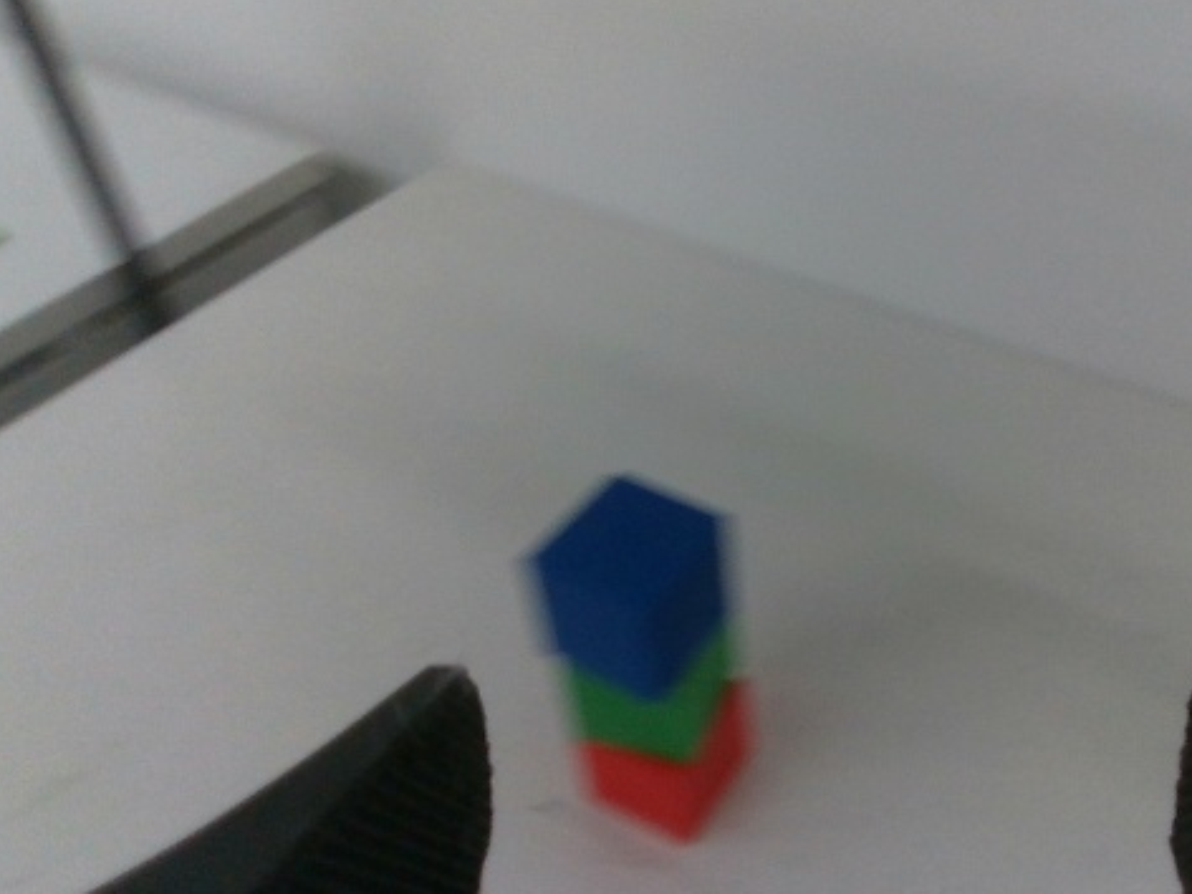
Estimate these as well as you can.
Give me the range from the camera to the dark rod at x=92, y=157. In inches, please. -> around 30.2 inches
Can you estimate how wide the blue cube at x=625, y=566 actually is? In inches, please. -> around 2.6 inches
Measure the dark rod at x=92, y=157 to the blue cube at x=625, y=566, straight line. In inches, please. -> around 24.0 inches
